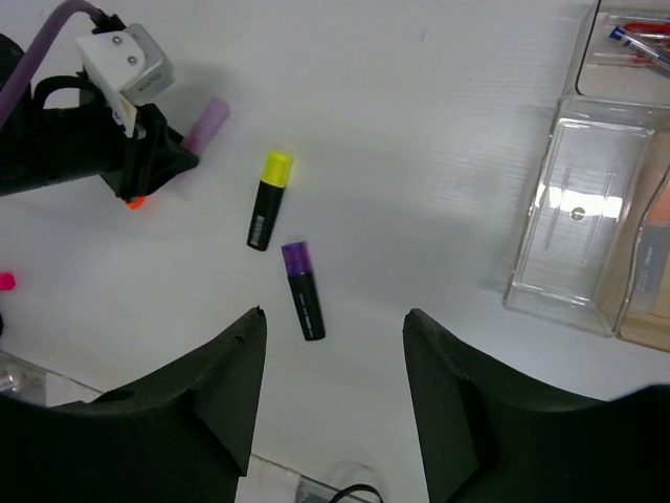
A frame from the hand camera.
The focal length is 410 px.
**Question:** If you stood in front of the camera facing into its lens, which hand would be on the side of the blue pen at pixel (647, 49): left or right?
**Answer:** left

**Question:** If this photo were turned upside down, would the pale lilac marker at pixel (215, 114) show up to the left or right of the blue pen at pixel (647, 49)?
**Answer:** right

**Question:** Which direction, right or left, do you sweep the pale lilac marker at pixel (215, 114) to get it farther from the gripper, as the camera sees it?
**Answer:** left

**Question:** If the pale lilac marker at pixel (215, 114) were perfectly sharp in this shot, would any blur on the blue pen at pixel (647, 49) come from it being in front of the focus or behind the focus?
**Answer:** in front of the focus

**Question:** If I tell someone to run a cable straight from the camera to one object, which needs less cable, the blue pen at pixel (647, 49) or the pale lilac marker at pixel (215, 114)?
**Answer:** the blue pen

